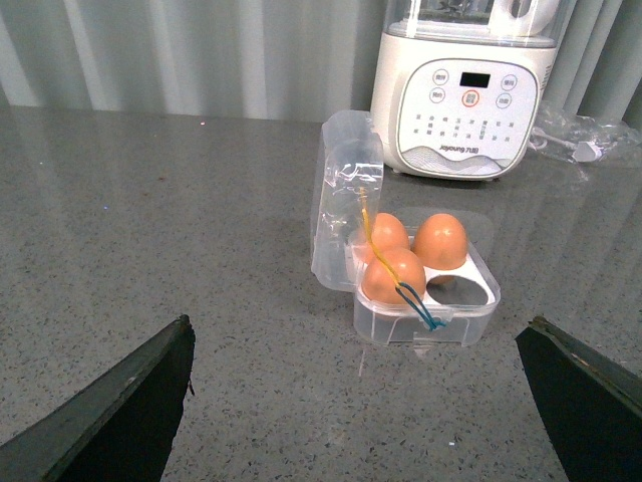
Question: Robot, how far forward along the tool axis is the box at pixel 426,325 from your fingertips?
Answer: approx. 12.6 centimetres

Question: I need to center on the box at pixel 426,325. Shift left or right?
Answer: right

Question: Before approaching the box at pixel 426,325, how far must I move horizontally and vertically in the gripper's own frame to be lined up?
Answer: right by 6.2 centimetres, down by 10.8 centimetres

